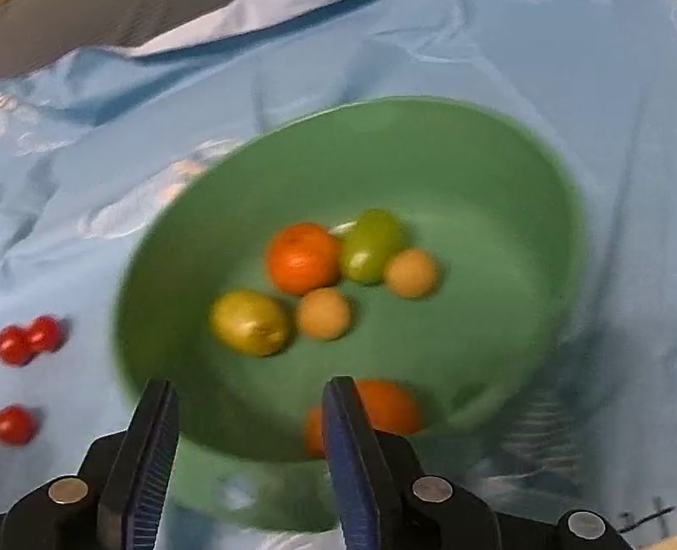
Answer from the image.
Quick one: the blue flowered cloth at (640, 83) nearer the lens than the green bowl at (530, 185)?
no
For pixel (412, 308) and pixel (374, 465), how much farther from the camera is the first? (in centimetres) Use a full sentence.
The range offset of pixel (412, 308) beyond pixel (374, 465) is 17.9 cm.
How far from the camera would you say pixel (176, 317) is? (in centimetres) Use a full sentence.
Along the camera's viewing axis, pixel (176, 317) is 25.8 cm out.
Estimate depth: pixel (567, 313). (in centimetres) Use a full sentence.
The camera is separated from pixel (567, 313) by 15.2 cm.
From the viewpoint of this shot, is pixel (626, 30) under 100 cm away?
yes
Tell me the distance from the viewpoint to pixel (583, 344). (in centimetres) Use a full sentence.
Pixel (583, 344) has a depth from the camera of 22.4 cm.
What is the depth value of pixel (657, 265)? (in centimetres) Use a full sentence.
From where the picture was taken, pixel (657, 265) is about 24.0 cm away.
